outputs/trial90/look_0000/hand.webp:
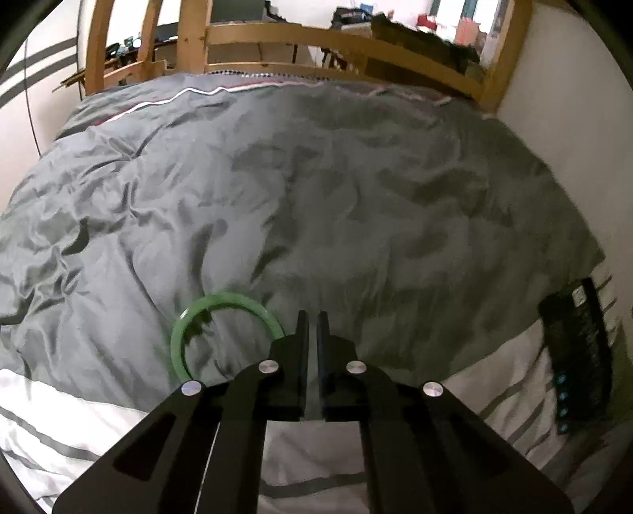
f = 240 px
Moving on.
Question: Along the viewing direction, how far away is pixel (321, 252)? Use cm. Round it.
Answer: 20

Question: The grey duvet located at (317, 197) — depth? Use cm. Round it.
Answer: 24

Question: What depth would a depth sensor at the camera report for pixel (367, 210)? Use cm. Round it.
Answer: 24

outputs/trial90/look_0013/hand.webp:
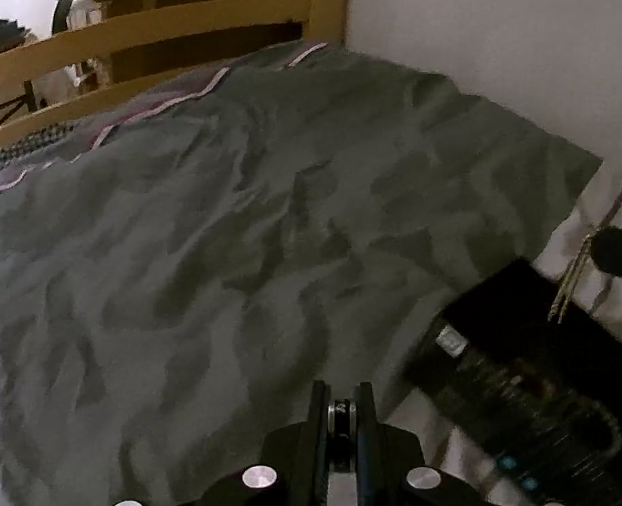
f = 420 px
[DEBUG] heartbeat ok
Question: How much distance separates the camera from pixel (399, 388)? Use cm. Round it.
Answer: 28

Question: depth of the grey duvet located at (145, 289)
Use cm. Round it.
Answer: 34

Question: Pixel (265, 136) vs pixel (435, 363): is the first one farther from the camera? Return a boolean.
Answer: True

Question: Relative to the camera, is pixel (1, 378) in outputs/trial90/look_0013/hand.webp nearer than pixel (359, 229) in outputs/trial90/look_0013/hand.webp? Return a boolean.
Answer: True

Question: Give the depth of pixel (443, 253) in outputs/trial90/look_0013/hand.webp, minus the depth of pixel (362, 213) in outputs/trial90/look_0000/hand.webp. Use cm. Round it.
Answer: 13

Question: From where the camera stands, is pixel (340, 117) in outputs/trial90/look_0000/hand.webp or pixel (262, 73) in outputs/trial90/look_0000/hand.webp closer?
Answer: pixel (340, 117) in outputs/trial90/look_0000/hand.webp

